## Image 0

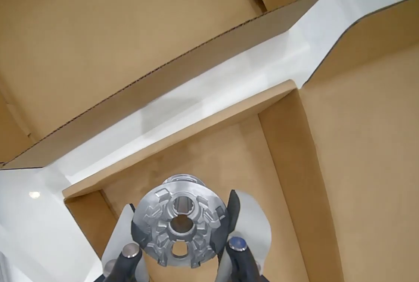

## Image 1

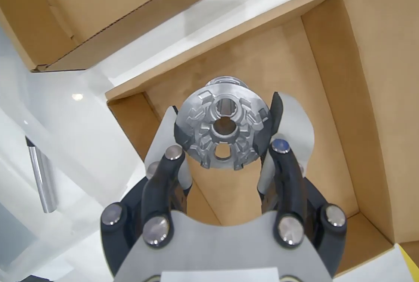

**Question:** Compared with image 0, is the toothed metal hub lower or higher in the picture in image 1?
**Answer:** Higher.

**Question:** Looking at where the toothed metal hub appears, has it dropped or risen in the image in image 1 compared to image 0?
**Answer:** Risen.

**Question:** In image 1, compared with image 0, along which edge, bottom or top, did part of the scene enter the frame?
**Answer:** Bottom.

